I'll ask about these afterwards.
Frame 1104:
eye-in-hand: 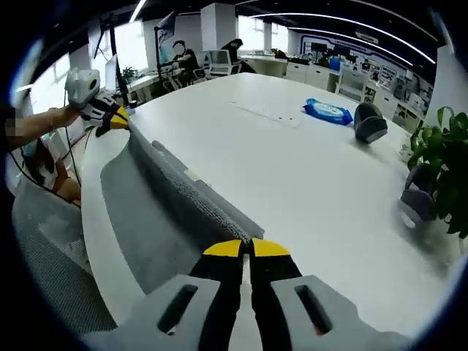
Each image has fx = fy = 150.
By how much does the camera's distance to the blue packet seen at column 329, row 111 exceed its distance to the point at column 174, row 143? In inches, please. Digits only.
3.2
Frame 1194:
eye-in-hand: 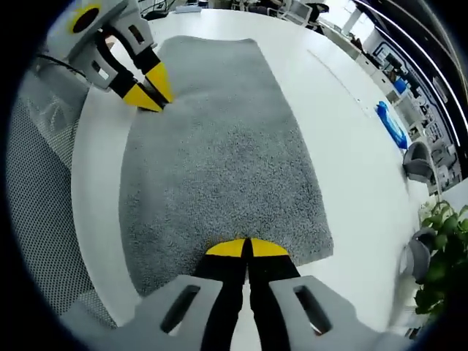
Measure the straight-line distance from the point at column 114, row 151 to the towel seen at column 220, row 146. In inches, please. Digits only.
4.5
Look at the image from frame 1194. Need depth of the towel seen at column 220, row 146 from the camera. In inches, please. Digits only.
5.7
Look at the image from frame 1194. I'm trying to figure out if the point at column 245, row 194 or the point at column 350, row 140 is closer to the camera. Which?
point at column 245, row 194
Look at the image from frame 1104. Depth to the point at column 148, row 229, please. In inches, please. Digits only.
7.6
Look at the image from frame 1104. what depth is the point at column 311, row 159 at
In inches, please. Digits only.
11.9
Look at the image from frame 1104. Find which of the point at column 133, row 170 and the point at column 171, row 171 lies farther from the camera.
point at column 133, row 170
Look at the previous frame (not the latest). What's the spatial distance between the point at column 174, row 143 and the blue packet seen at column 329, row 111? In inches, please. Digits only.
19.2
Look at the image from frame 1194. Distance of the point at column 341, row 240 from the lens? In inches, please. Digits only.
5.6
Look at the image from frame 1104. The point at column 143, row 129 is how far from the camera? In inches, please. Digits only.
17.0
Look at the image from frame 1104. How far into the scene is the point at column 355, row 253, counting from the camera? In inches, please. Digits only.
6.2
